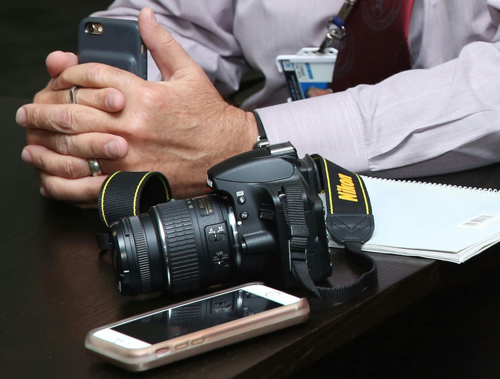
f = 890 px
Query: Report the longest visible dimension of the black dslr camera at (227,228). (in centimetres) Digits only.
Result: 13.9
Query: Estimate the camera lens at (176,246)'s real width, not how big it looks in the image. (in centimetres) Digits only.
Result: 8.1
Query: Tell me how far into the scene the strap webbing loop at (338,226) sits, measured from the camera. (in centimetres) Digits only.
Result: 64.4
Query: What would a ruler say the white smartphone at (196,326) is, lengthwise? (in centimetres) Digits only.
Result: 12.9
Query: Depth estimate for the lens zoom ring at (181,246), please. (in centimetres) Digits only.
Result: 56.4
Query: Compute the depth of the black dslr camera at (227,228) in camera coordinates. (in centimetres) Digits only.
Result: 57.6
Query: distance from camera to the white smartphone at (196,326)? (in centimetres) Digits only.
Result: 51.6
